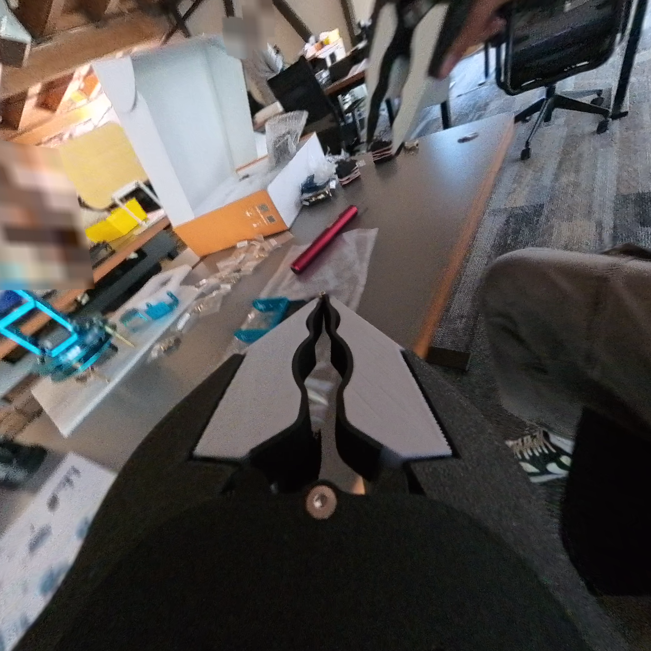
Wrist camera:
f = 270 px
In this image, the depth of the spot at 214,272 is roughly 582 millimetres.
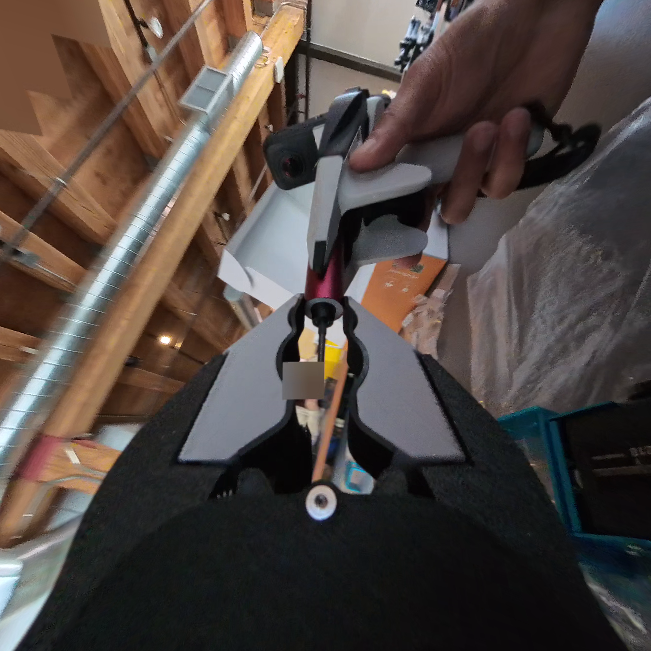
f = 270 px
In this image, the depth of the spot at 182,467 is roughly 61 millimetres.
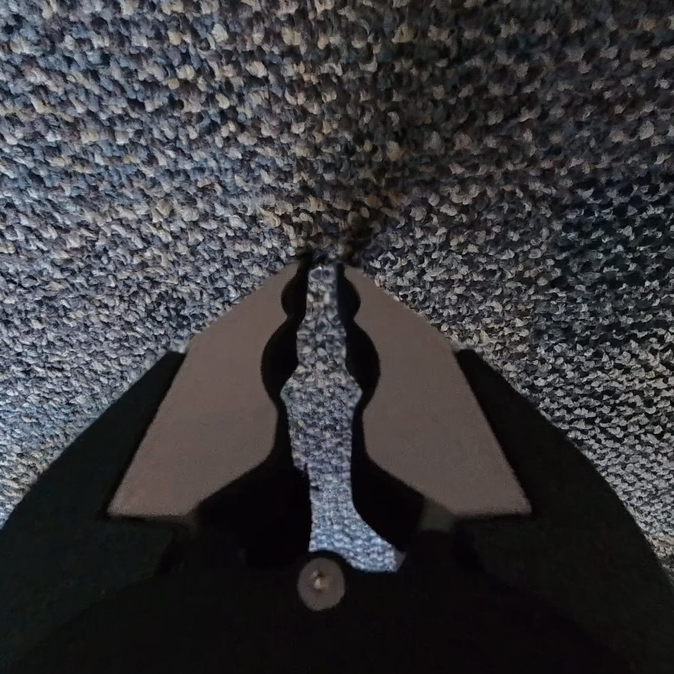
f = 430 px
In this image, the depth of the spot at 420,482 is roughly 70 millimetres.
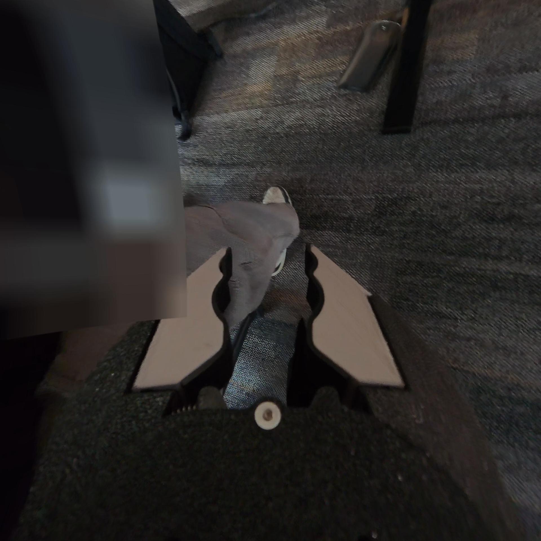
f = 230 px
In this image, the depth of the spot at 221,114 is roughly 918 millimetres.
